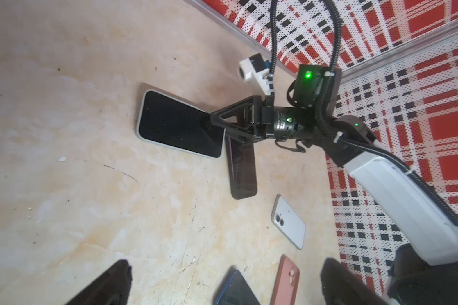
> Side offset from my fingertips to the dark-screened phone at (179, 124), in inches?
left by 2.9 inches
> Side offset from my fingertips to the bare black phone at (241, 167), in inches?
right by 1.5 inches
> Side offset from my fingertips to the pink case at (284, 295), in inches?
right by 5.3 inches
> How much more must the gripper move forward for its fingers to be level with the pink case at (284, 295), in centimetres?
roughly 20.8 centimetres
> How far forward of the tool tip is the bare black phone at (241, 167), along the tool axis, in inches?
roughly 11.7 inches
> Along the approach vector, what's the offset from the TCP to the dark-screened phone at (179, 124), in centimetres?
roughly 25.6 centimetres
